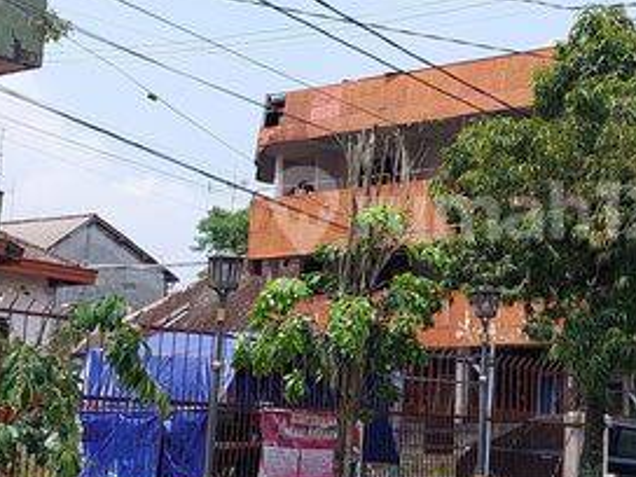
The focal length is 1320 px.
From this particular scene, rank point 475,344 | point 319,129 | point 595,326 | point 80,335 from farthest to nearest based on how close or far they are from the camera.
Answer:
point 319,129 > point 475,344 > point 595,326 > point 80,335

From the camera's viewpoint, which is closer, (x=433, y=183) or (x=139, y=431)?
(x=139, y=431)

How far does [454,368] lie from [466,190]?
358cm

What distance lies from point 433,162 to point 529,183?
18385 millimetres

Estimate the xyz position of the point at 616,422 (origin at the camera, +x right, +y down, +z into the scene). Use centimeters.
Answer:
(541, 335, 2363)

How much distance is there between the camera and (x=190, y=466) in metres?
14.6

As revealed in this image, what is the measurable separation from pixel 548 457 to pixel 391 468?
383 centimetres

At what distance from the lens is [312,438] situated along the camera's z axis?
52.0ft

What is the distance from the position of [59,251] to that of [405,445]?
26.2 m

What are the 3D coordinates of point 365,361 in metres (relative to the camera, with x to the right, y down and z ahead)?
(0.47, 1.18, 12.77)

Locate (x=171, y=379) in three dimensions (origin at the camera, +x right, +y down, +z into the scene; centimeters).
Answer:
(-160, 157, 1503)

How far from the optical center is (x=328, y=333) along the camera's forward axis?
12466 millimetres

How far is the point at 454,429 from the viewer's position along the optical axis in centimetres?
1783

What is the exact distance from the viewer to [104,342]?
1030cm

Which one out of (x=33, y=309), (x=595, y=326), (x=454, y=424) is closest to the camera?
(x=33, y=309)

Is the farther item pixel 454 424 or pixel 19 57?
pixel 19 57

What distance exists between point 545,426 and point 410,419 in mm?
3442

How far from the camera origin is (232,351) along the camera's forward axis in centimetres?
1462

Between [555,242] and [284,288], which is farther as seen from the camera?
[555,242]

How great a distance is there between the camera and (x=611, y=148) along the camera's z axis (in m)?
14.5

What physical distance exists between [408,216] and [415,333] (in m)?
1.17

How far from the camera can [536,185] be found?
14895mm

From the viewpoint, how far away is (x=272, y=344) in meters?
12.4
